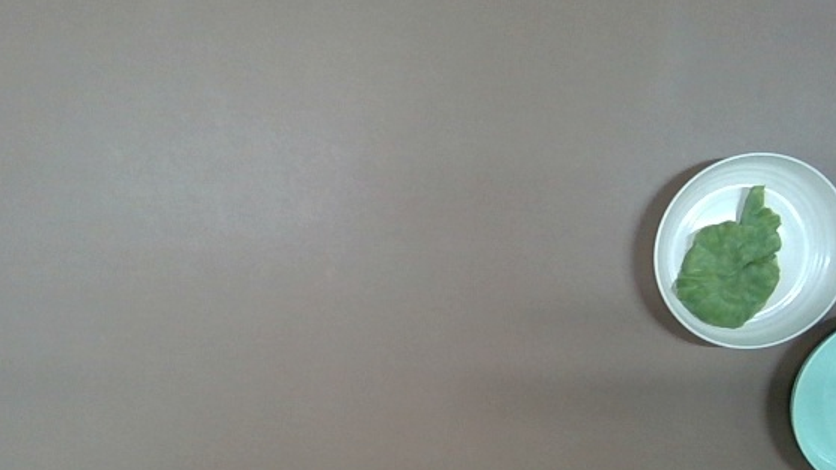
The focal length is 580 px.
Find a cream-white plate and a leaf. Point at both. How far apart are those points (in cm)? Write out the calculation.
Cream-white plate: pixel (815, 258), depth ≈ 59.0 cm
Leaf: pixel (729, 277), depth ≈ 59.2 cm
Gap in the image plane ≈ 9.2 cm
Depth gap = 59.2 − 59.0 = 0.2 cm
Distance = √(gap in the image plane² + depth gap²) = √(9.2² + 0.2²) = 9.2 cm
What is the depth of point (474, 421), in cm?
63.8
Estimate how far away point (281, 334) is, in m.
0.633
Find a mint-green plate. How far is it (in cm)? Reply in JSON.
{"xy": [832, 400], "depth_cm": 61.2}
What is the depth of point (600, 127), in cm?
59.5
